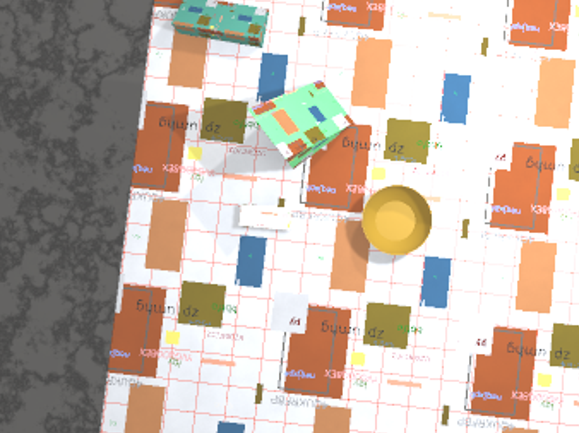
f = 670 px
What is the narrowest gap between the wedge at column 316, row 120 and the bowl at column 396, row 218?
0.120 metres
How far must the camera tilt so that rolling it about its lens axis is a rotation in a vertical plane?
84°
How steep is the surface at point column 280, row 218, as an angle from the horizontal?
1°
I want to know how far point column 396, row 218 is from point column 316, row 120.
0.218 metres
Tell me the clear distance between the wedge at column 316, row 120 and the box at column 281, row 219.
0.068 metres
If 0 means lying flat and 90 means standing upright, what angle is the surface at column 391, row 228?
1°
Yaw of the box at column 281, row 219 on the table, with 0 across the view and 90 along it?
5°
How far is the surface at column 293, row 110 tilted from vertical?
43°
